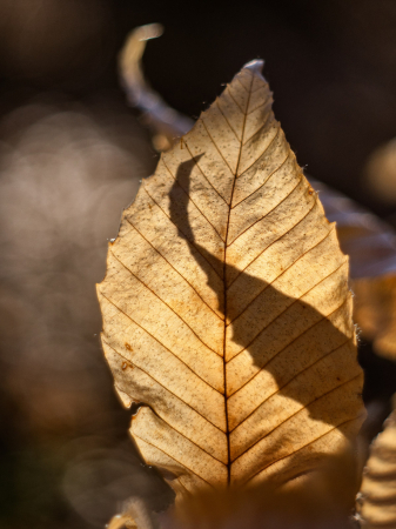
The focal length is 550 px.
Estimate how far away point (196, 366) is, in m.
0.101
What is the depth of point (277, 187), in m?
0.097
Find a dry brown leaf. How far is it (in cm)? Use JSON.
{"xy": [232, 308], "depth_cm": 9.9}
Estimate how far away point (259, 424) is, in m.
0.101
